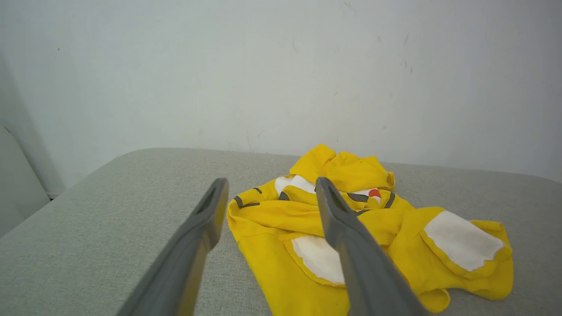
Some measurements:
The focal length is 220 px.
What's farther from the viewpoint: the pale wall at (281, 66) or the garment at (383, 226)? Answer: The pale wall.
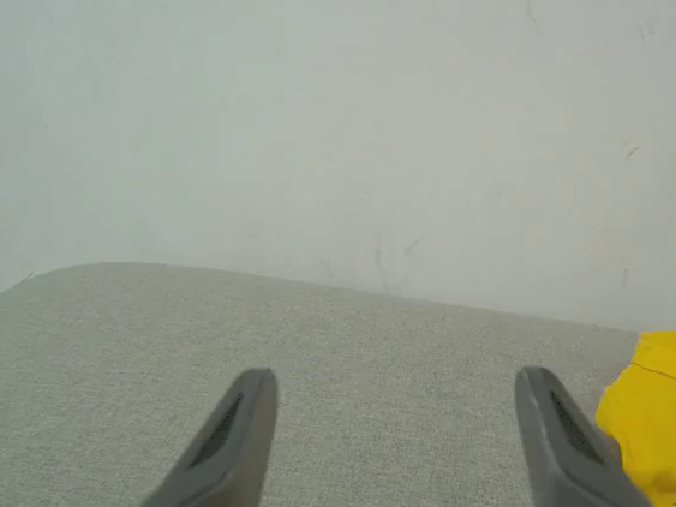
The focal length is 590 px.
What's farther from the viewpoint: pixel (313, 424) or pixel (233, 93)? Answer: Pixel (233, 93).
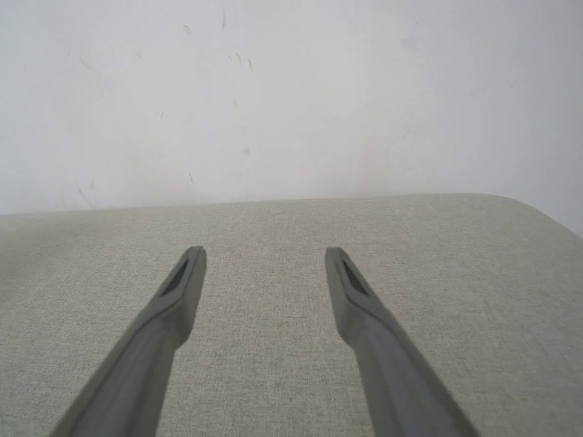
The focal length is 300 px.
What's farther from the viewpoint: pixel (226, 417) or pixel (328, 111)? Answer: Pixel (328, 111).
